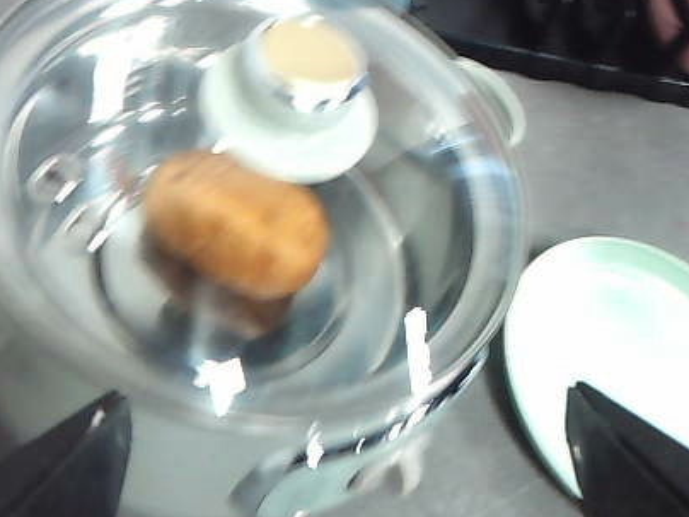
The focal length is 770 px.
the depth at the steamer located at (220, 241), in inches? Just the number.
14.2
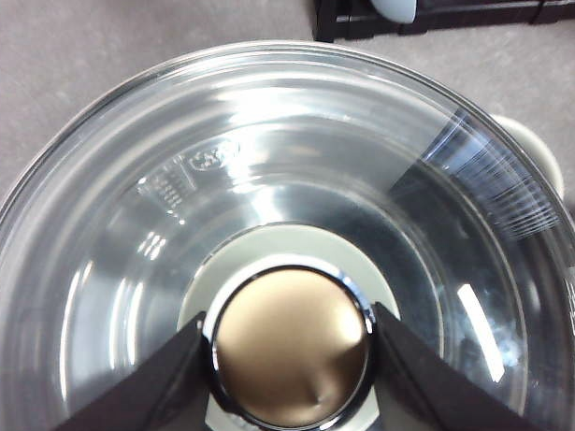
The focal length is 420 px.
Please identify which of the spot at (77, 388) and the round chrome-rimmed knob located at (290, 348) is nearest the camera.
round chrome-rimmed knob located at (290, 348)
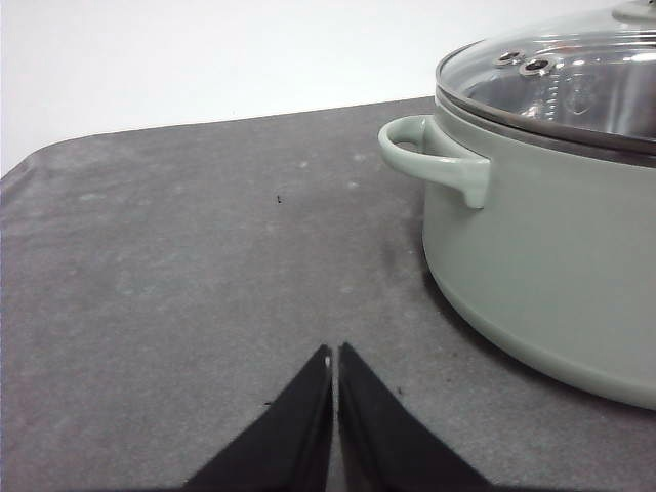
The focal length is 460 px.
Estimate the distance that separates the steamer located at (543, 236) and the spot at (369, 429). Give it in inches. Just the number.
5.8
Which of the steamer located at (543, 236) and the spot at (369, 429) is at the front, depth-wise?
spot at (369, 429)
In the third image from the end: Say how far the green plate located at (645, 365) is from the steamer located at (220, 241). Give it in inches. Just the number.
12.3
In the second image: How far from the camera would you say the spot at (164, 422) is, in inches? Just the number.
3.0
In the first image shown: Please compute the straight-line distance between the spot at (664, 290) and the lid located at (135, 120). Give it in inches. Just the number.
15.0
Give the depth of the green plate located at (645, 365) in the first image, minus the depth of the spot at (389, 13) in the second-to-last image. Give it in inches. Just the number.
8.7
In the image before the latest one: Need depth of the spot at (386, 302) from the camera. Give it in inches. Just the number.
5.3
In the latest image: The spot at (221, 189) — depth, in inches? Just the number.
20.0
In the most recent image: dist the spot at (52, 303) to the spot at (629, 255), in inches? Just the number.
14.8
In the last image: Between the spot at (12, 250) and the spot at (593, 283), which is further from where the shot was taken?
spot at (12, 250)
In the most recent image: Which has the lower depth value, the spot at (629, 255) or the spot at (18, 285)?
spot at (629, 255)
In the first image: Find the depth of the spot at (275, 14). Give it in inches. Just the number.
15.6
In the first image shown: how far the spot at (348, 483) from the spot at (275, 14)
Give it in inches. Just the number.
9.2
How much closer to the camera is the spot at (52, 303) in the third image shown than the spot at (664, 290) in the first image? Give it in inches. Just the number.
7.6
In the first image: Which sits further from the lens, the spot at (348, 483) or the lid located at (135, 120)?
lid located at (135, 120)
